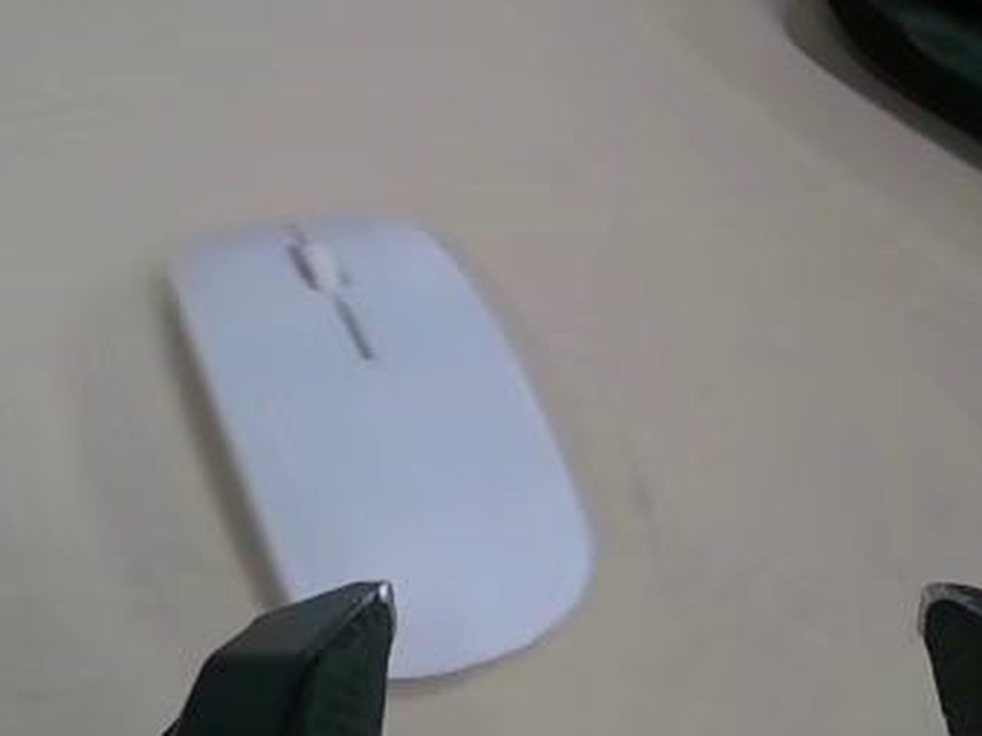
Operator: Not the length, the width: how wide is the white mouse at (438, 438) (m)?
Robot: ~0.061 m.
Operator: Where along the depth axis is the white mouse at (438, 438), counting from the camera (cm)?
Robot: ~22.6 cm.
